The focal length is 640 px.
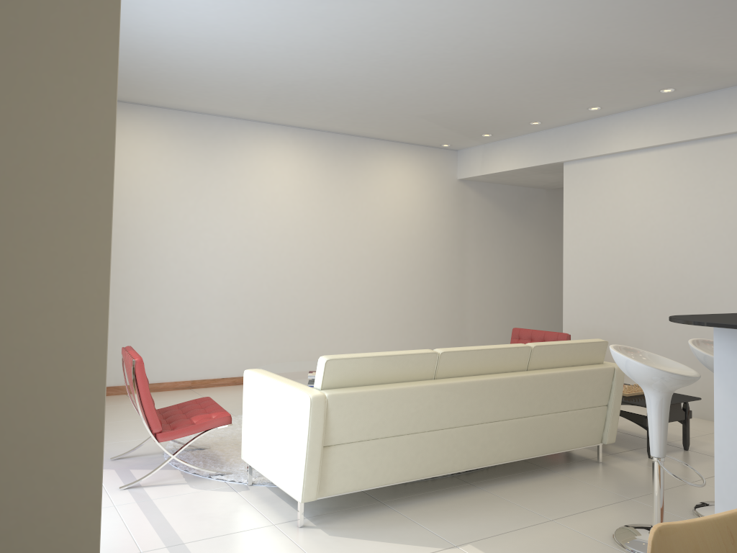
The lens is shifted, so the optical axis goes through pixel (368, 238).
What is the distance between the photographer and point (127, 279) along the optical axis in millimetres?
6957

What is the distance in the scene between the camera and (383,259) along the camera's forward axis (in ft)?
28.6

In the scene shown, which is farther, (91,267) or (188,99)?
(188,99)

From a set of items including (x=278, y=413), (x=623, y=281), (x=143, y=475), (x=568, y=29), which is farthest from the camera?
(x=623, y=281)

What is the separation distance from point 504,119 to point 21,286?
6.76 m

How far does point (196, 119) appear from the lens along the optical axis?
292 inches

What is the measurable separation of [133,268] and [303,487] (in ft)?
14.4

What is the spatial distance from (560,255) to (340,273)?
4.18m

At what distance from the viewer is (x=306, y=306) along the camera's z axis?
318 inches

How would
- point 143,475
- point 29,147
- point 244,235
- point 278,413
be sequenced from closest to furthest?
point 29,147 < point 278,413 < point 143,475 < point 244,235

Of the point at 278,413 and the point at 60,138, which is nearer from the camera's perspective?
the point at 60,138

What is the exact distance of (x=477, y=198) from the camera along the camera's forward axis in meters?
9.64

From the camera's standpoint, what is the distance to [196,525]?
11.3 feet

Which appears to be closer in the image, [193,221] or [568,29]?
[568,29]

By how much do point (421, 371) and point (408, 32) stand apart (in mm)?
2555

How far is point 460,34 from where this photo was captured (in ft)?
15.8

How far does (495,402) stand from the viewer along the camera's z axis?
13.3 ft

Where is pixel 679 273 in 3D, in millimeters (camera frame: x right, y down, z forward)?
(3171, 351, 6506)

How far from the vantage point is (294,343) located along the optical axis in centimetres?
798

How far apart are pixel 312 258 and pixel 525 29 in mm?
4304

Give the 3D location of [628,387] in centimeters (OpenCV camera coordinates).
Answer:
(213, 121, 522)

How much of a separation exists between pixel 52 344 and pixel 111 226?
0.90 ft

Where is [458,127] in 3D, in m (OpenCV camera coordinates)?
(1.12, -1.39, 7.93)
